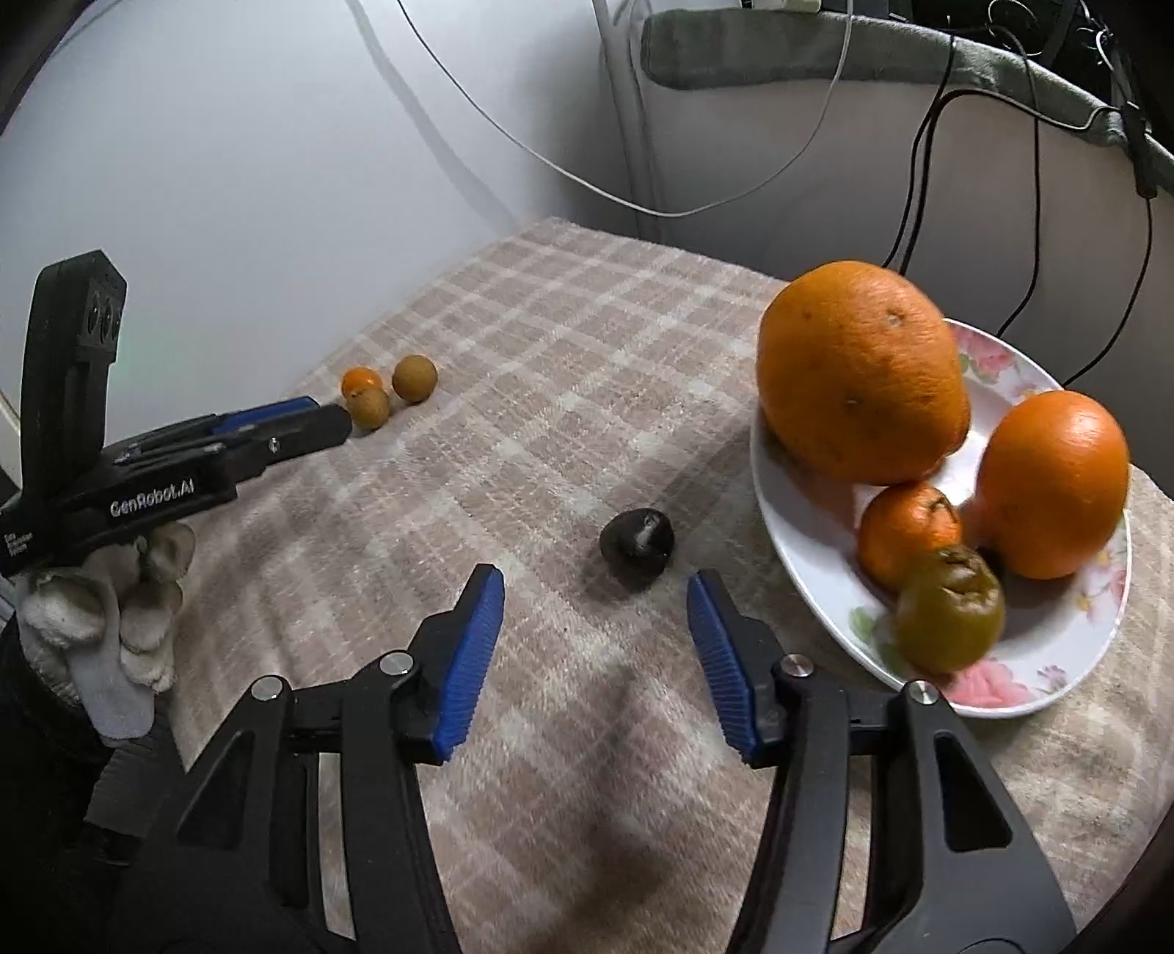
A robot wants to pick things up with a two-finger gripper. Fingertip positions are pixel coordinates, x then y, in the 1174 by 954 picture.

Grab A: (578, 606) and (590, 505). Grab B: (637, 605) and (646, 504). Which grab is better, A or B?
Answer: B

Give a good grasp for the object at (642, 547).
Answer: [[573, 564], [704, 539]]

